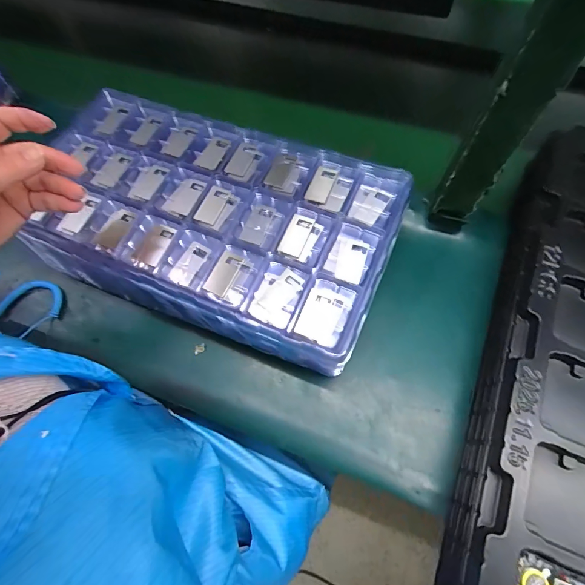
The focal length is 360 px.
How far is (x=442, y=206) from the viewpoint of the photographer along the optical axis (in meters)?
0.420

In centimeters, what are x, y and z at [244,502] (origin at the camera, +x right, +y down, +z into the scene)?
(-5.8, 25.4, 43.1)

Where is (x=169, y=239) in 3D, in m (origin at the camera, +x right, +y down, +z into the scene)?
(-0.121, -0.052, 0.352)

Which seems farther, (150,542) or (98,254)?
(98,254)

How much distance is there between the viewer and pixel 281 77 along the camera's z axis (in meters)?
0.719

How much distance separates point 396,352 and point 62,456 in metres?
0.356

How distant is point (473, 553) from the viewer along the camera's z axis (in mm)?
287

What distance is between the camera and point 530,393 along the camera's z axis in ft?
1.042

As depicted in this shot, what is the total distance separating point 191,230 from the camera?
13.87 inches

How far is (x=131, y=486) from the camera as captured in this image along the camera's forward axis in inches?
8.42

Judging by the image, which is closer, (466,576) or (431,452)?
(466,576)

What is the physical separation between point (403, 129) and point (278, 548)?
0.614 metres

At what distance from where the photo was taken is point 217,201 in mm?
365

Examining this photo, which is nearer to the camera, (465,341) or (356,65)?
(465,341)

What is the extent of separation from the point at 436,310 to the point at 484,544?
24.0 cm

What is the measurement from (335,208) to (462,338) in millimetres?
219

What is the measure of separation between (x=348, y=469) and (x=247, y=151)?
35.4cm

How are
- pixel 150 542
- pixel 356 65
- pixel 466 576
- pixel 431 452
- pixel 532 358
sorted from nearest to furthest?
pixel 150 542 → pixel 466 576 → pixel 532 358 → pixel 431 452 → pixel 356 65

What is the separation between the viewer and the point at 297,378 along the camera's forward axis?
401 mm

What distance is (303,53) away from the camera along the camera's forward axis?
67.4cm

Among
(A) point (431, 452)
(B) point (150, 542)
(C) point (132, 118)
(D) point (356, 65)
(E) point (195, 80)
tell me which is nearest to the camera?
(B) point (150, 542)

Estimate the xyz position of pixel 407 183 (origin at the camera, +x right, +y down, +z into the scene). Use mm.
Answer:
(113, -108, 352)

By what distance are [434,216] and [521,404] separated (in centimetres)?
23.0
